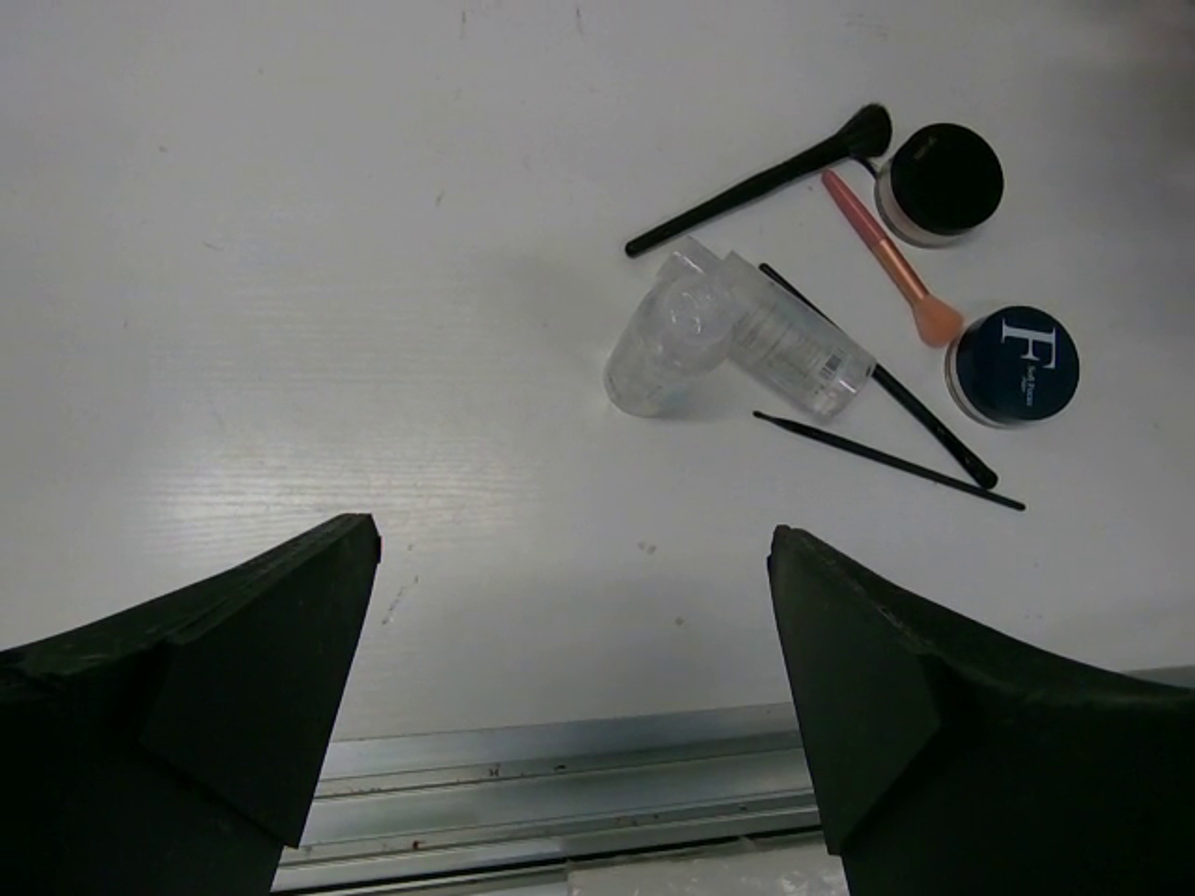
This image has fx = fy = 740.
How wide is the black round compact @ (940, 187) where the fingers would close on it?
Close to 67 mm.
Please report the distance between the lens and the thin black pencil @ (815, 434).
About 391 mm.
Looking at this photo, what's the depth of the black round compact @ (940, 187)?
394 mm from the camera.
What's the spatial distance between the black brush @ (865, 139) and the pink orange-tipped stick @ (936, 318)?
My estimate is 110 mm.
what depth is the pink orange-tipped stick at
It's about 404 mm away.
